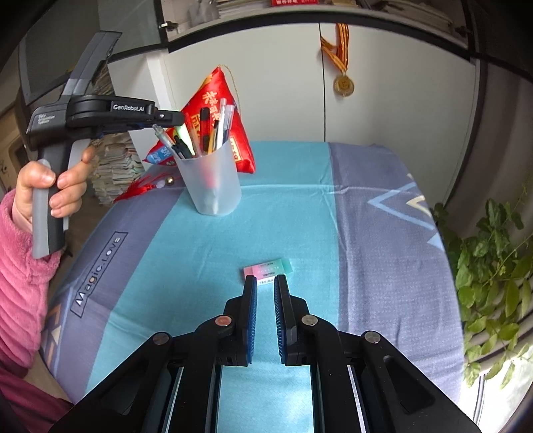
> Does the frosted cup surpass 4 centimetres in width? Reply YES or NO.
YES
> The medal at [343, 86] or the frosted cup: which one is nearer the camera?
frosted cup
